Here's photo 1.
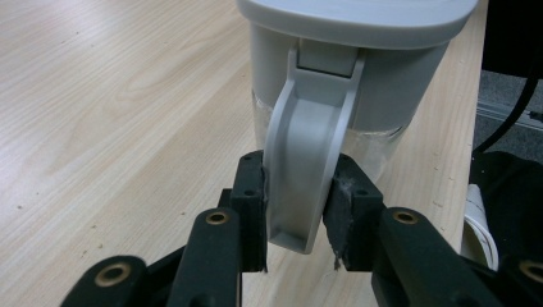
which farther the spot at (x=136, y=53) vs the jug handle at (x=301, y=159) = spot at (x=136, y=53)
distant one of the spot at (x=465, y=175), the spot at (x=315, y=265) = spot at (x=465, y=175)
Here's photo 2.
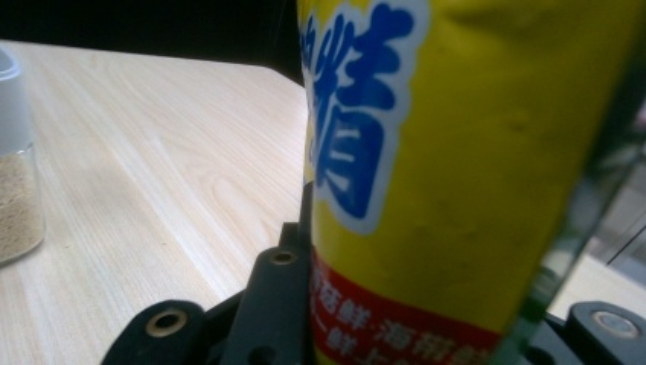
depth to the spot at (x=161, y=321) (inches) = 2.6
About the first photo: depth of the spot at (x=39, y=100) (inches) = 9.0
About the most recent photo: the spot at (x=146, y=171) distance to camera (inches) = 11.3
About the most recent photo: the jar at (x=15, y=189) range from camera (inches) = 6.4
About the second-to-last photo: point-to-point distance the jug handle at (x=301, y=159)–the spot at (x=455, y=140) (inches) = 6.6
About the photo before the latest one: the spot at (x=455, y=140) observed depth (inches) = 7.8
